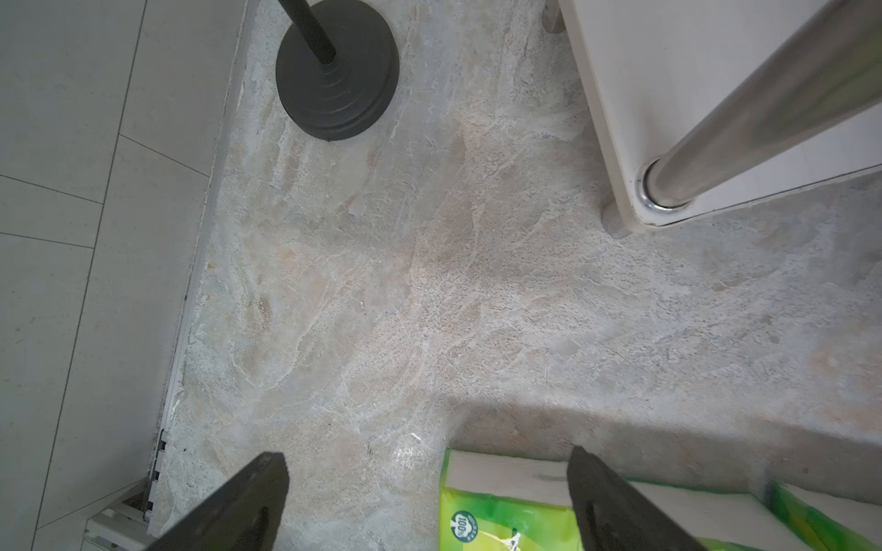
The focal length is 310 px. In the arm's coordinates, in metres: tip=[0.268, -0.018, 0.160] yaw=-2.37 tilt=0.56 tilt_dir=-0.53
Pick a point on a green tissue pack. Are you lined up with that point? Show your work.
Green tissue pack: pixel (506, 520)
Where the gripper would land: (461, 369)
Offset right in the picture ~ 0.029 m
Offset up in the picture ~ -0.066 m
Picture right, in the arm's axes = (cos(yaw), sin(yaw)) = (cos(-2.37), sin(-2.37)) = (-0.717, -0.697)
Picture up, in the arm's axes = (-sin(yaw), cos(yaw)) = (0.697, -0.717)
Move = offset right * picture right + offset up * picture up = 0.029 * (-0.717, -0.697) + (-0.066) * (0.697, -0.717) = (-0.067, 0.027) m
Target = tip + move = (0.268, -0.018) + (-0.067, 0.027) = (0.201, 0.009) m
Length of the move = sqrt((-0.067)**2 + 0.027**2) = 0.072 m
Lined up (within 0.02 m)? 0.072 >= 0.02, so no
